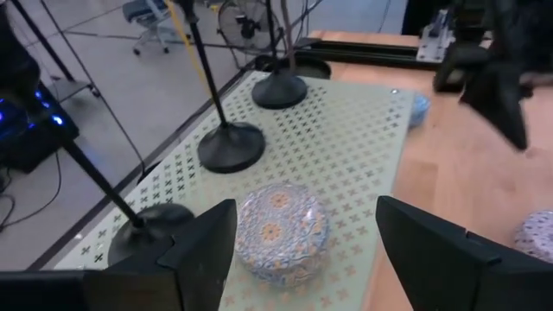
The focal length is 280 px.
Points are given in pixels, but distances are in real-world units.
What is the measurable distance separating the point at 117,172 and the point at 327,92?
69.99 inches

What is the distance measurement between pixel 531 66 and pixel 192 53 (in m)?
2.90

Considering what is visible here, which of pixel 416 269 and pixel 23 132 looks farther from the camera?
pixel 23 132

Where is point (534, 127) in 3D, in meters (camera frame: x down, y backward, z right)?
(-0.050, -0.441, 0.407)

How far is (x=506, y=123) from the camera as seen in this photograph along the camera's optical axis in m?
0.26

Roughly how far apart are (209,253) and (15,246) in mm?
1947

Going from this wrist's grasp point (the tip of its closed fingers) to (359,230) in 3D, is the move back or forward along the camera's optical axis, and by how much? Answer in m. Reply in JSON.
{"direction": "forward", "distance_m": 0.093}

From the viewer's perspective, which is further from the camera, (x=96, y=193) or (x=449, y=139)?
(x=96, y=193)

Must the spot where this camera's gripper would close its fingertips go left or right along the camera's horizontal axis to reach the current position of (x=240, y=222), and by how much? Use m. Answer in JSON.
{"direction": "left", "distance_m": 0.033}

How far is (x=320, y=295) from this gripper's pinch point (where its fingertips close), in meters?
0.09

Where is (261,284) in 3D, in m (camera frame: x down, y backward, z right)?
(0.083, -0.182, -0.011)

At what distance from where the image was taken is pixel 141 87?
98.48 inches

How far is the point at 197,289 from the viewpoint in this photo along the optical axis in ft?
0.23

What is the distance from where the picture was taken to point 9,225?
1.53 metres

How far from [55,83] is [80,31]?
1.93m

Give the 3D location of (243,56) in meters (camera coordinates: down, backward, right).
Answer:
(-0.986, -2.698, -0.344)

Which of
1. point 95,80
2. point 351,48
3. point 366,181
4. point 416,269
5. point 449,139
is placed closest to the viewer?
point 416,269

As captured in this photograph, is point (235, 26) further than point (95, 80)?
No

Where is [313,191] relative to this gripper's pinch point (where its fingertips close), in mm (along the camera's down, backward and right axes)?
(8, -123, 18)

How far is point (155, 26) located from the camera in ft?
9.62

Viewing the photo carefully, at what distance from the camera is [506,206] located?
349 mm

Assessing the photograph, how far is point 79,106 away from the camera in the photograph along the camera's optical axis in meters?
2.39

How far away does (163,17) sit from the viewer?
2.90 m

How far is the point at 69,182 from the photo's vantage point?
171.7 cm

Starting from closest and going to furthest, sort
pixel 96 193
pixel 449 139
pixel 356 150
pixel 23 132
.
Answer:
pixel 356 150, pixel 449 139, pixel 96 193, pixel 23 132

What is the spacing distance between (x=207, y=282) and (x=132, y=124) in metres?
2.31

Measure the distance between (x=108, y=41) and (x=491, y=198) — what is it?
13.851ft
